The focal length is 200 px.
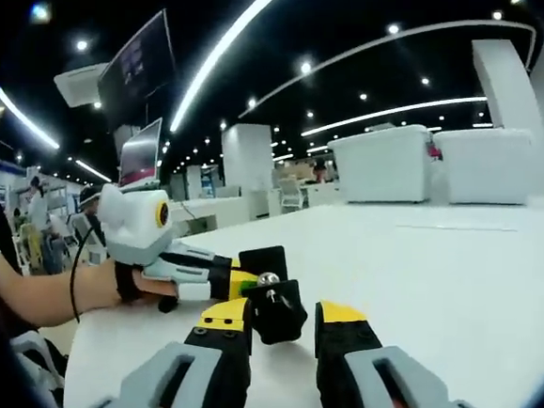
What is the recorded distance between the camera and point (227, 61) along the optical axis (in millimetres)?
2559

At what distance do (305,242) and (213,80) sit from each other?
3.689 m

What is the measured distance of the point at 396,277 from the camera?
18.2cm

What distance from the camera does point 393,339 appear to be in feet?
0.324

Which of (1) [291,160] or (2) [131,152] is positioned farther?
(1) [291,160]

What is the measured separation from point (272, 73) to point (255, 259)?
3721 mm

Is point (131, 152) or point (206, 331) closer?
point (206, 331)

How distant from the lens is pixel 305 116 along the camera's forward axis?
4.912 meters

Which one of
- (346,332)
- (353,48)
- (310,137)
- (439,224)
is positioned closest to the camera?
(346,332)

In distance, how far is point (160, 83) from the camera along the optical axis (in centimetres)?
53.7

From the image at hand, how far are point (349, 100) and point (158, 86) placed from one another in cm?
459.0

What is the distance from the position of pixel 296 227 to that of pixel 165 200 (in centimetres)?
38.8

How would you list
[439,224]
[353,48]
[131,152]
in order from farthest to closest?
[353,48], [131,152], [439,224]

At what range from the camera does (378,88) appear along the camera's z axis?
3.364 metres

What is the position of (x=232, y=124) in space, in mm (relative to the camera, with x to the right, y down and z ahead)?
(-1072, -2107, 4935)

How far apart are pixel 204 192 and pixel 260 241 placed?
5.279 meters

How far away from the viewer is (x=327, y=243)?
35.6 cm

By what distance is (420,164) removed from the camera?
541 mm

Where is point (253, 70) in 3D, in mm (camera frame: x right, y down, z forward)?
(-366, -2317, 2875)

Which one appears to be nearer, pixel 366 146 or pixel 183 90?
pixel 366 146

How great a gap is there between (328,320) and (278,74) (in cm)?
384.9

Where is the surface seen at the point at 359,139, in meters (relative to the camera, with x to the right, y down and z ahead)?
(0.341, -0.256, 0.701)

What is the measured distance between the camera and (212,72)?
9.150ft
